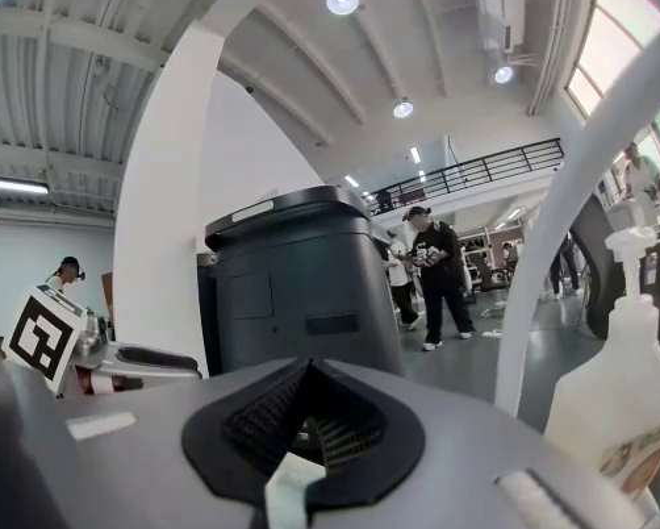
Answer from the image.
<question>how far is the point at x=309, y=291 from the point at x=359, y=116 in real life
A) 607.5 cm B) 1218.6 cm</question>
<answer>A</answer>
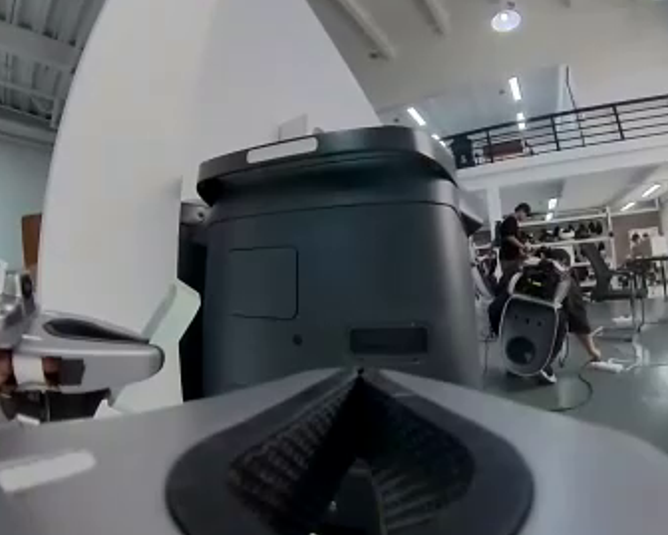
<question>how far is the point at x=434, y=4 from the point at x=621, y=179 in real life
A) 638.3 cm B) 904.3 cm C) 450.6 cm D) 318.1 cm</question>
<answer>C</answer>
